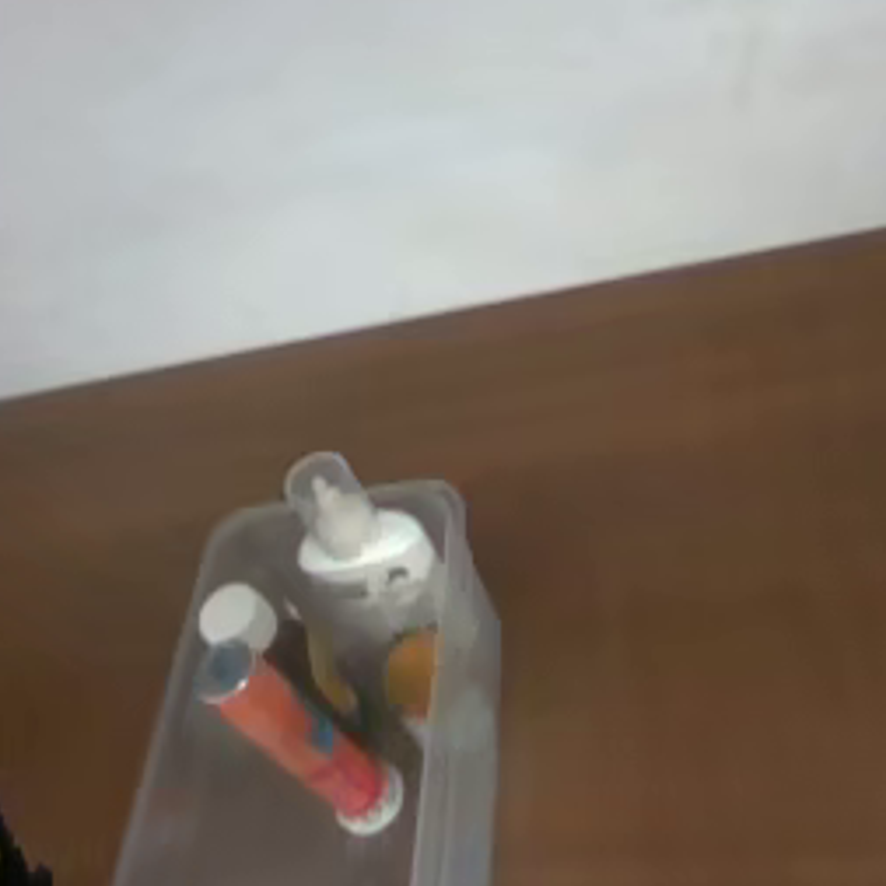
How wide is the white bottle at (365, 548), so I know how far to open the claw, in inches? 2.1 inches
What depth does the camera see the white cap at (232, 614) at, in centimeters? 50.3 centimeters
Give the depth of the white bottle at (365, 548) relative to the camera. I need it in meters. 0.526 meters
